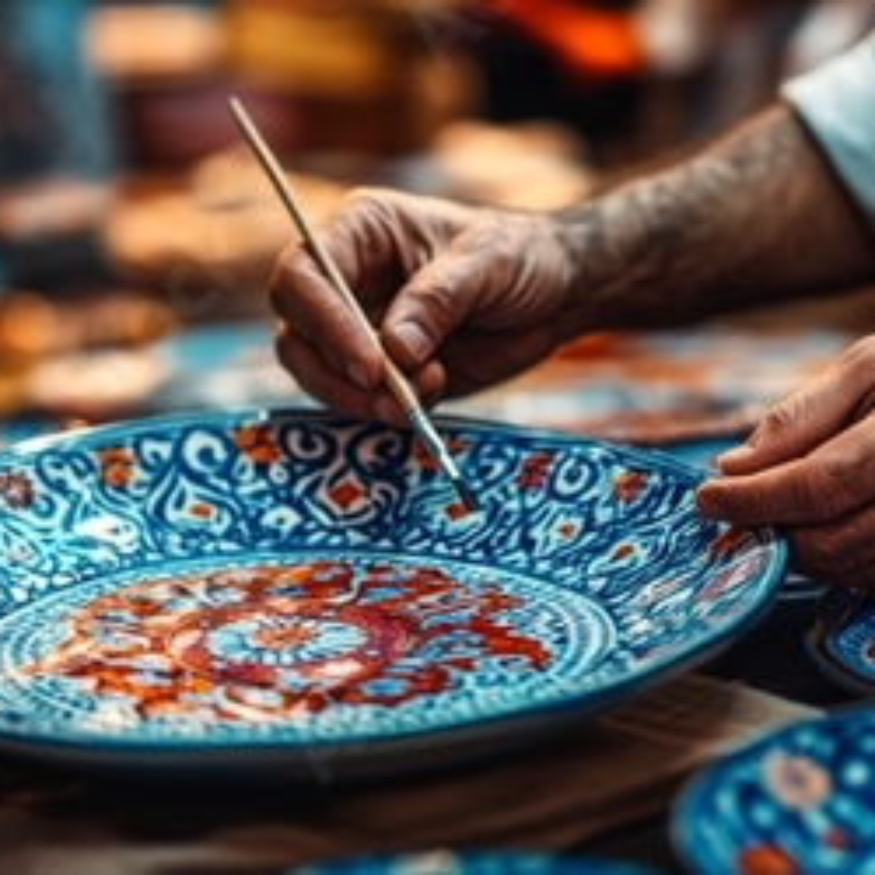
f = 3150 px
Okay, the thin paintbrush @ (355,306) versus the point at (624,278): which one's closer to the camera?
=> The thin paintbrush @ (355,306)
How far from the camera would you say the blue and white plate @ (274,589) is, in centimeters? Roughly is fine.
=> About 111 cm
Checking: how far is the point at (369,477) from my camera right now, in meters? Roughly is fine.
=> About 1.21 m
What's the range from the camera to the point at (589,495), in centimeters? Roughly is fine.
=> About 114 cm
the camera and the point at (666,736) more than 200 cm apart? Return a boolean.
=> False
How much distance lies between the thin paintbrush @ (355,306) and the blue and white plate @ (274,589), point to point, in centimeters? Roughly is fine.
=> About 16 cm
